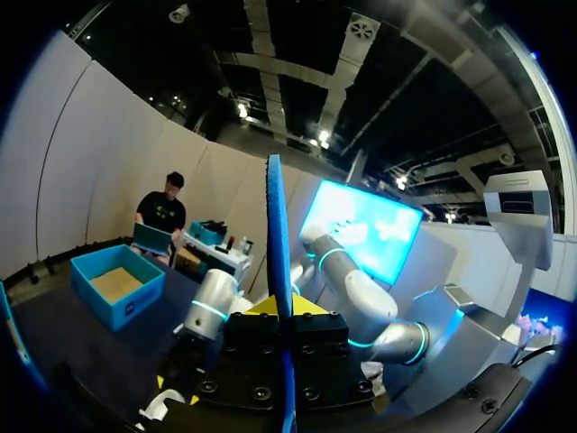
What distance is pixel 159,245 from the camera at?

About 1.324 metres.

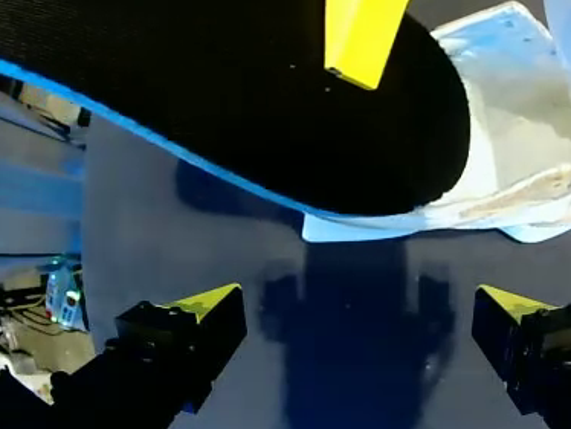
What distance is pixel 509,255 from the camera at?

About 0.186 metres.

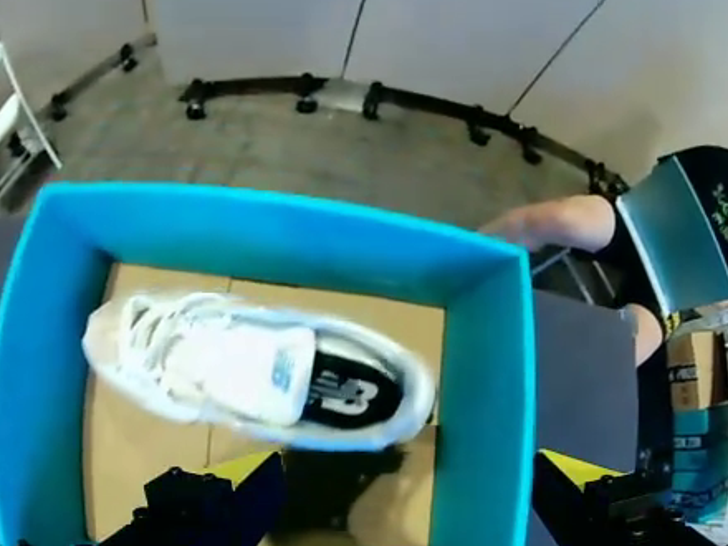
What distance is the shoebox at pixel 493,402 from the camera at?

About 0.216 metres.

